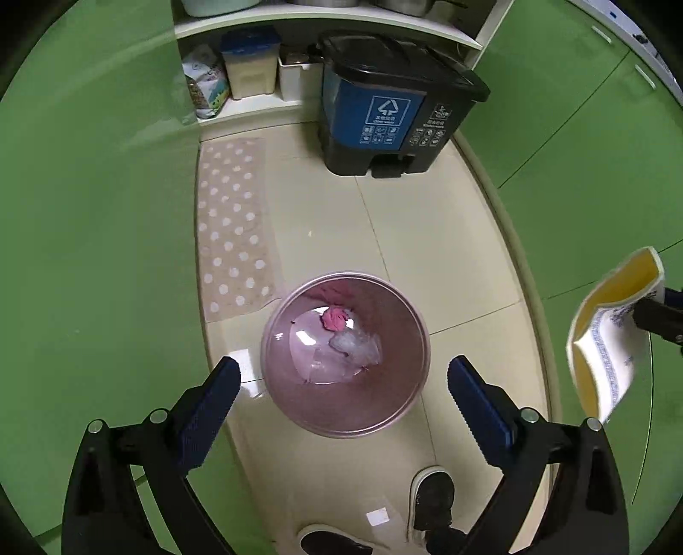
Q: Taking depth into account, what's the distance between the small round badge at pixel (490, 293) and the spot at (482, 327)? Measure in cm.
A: No small round badge in view, so I can't say.
Q: Point to the round pink waste bin, then give the depth in cm.
A: (299, 410), 31.0 cm
Q: In this image, which is closer: the crumpled pink paper ball or the spot at (424, 405)?
A: Looks like the crumpled pink paper ball.
Q: Along the viewing direction, how far away is the dotted beige mat? Measure in cm.
A: 64.2 cm, roughly.
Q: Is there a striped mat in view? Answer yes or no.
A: No.
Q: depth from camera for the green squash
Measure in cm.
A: I can't see the green squash here.
